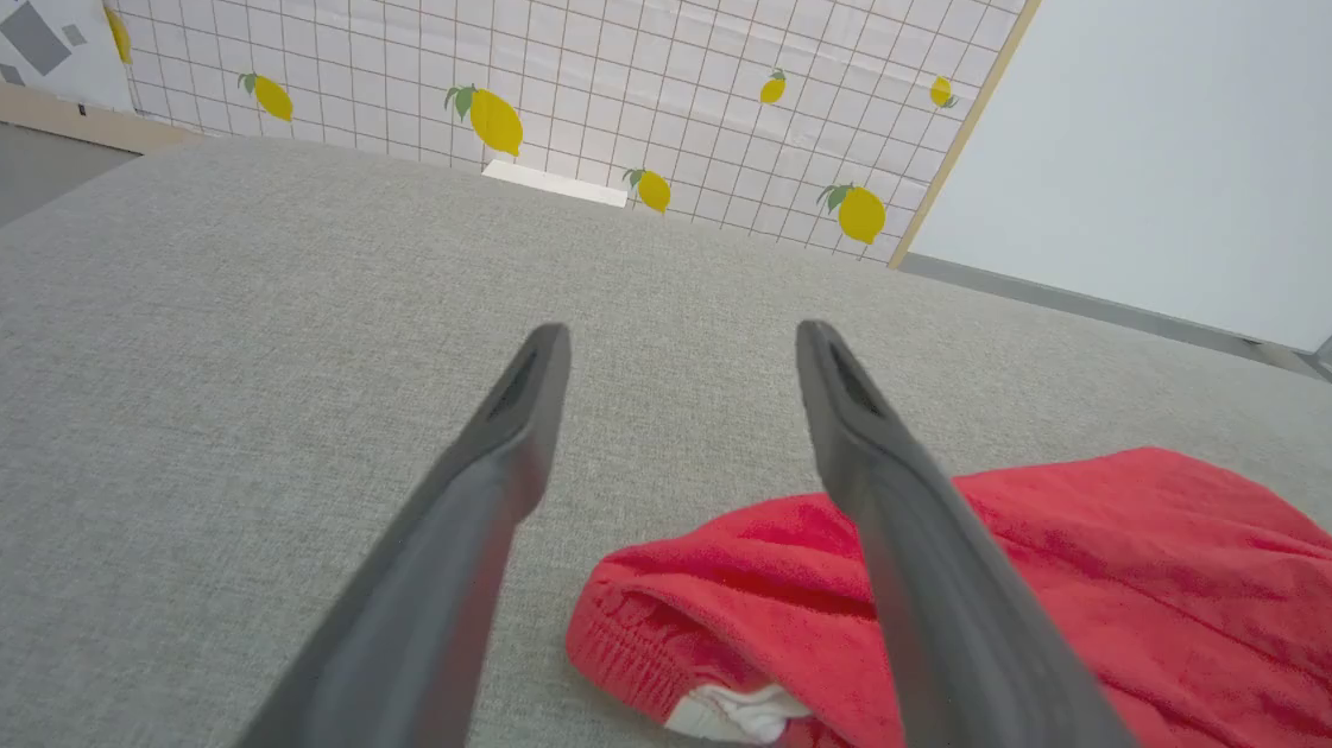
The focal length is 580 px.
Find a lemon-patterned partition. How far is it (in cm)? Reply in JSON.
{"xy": [612, 36], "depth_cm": 81.3}
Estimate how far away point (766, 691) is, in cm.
15.8
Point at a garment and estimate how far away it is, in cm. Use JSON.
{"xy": [1148, 558], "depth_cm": 20.9}
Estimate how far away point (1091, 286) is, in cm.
118.6
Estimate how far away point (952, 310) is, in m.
0.409
